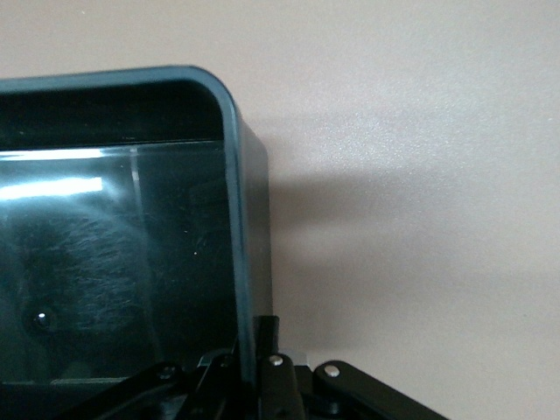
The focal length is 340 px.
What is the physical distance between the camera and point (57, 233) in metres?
0.201

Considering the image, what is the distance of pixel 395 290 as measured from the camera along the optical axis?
0.203 meters

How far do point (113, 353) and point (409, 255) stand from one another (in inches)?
7.50

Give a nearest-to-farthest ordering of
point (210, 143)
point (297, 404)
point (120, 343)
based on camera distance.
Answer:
point (297, 404) → point (210, 143) → point (120, 343)

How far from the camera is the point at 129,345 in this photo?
0.678 ft

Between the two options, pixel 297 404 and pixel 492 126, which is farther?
pixel 492 126

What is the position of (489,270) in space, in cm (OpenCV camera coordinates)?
(11.9, 3.4, 19.3)

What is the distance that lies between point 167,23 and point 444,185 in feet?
0.629

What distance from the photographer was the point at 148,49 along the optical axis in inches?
8.25

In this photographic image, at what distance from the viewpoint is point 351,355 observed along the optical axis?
0.212 metres

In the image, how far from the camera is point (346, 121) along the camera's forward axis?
19.6 cm

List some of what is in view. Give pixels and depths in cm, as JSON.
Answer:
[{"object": "wall", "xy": [241, 262], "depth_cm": 9.6}]

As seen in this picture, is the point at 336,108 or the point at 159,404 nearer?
the point at 159,404

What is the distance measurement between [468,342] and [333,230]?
4.08 inches

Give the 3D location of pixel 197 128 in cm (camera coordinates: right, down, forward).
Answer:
(-3.7, -3.6, 14.7)

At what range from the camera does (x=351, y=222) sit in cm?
20.2

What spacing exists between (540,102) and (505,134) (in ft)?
0.075

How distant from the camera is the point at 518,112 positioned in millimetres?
182
